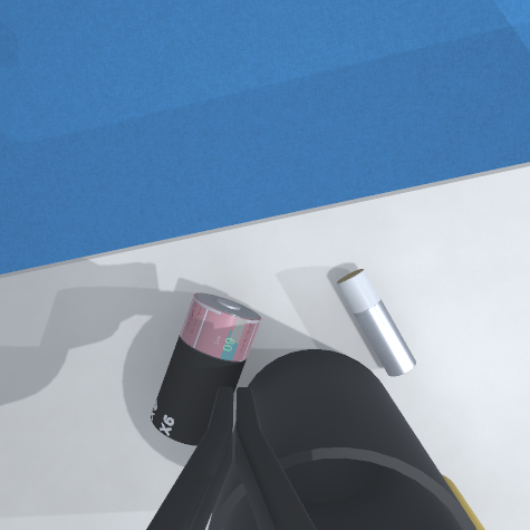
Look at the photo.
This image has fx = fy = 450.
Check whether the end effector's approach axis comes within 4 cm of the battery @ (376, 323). No
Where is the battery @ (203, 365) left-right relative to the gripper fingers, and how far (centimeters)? 1.4 cm to the left
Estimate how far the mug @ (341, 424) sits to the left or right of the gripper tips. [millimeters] 32 mm to the right
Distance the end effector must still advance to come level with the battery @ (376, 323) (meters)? ~0.077 m
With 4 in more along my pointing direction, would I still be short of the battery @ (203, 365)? No
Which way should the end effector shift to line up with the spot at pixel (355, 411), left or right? Right
